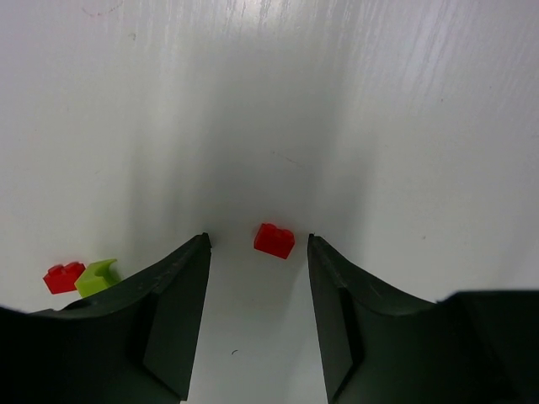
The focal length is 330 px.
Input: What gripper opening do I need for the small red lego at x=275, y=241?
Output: ~12 millimetres
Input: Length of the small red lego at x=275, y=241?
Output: ~17 millimetres
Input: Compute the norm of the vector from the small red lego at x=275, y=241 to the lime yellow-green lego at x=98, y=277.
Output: ~79 millimetres
